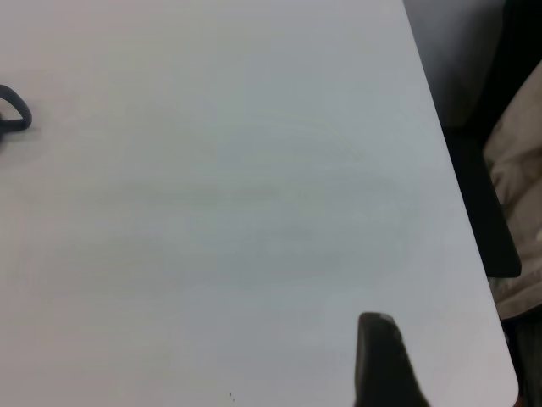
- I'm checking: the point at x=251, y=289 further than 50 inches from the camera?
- no
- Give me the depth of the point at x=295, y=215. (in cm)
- roughly 53.5 centimetres
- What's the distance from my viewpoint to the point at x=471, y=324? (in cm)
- roughly 48.4 centimetres
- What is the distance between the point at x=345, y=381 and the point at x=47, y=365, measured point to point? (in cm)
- roughly 25.9 centimetres
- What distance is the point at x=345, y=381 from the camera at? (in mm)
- roughly 454 millimetres
